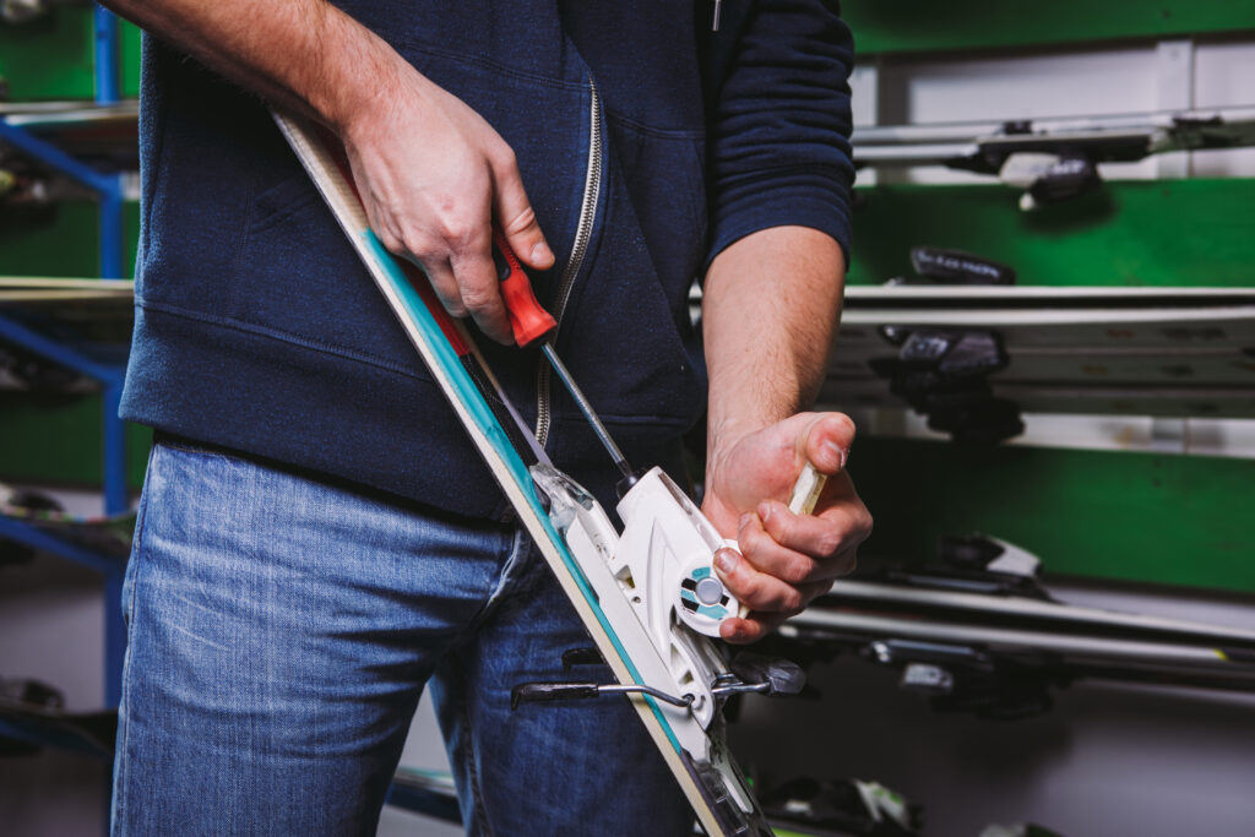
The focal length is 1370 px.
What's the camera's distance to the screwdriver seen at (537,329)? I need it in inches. 26.7 inches.
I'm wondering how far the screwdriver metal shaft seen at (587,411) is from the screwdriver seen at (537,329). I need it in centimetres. 6.5 centimetres.
